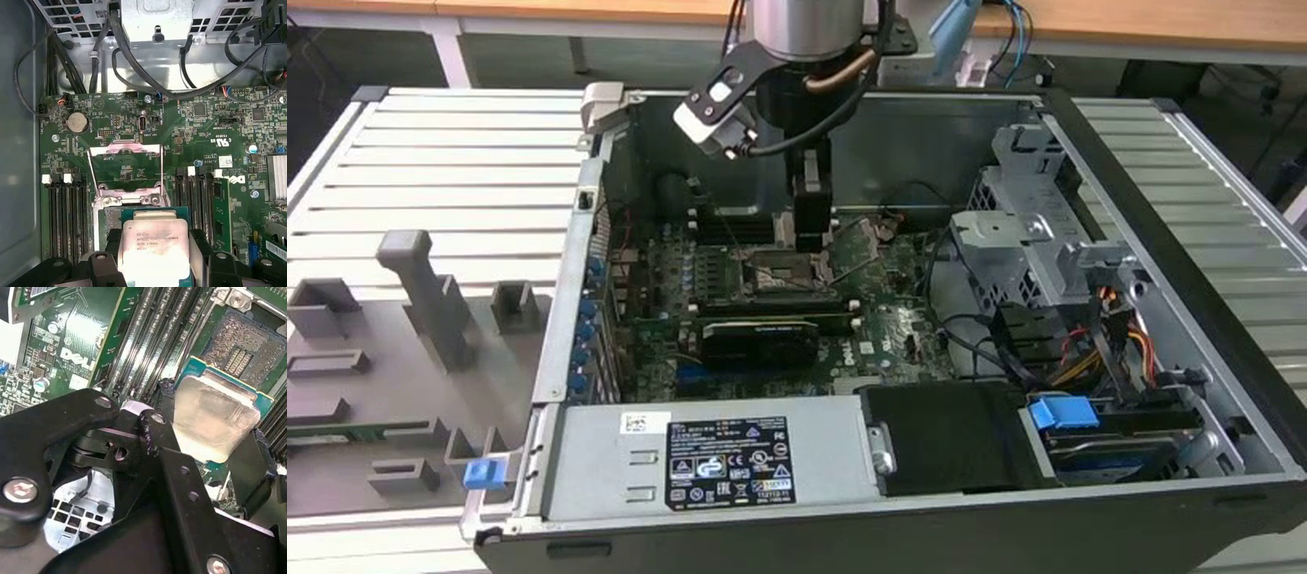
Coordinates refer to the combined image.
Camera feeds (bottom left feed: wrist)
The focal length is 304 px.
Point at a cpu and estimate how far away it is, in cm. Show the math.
Pixel: (215, 414)
Edge pixels: (174, 395), (245, 435)
Apparent size = √((245 - 174)² + (435 - 395)²) = 81 px
True size ≈ 4.1 cm
Distance from the camera = focal length · true size / apparent size = 304 · 4.1 / 81 = 15.4 cm
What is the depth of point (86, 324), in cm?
19.9
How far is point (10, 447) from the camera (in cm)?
6.8
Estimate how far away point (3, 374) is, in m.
0.219
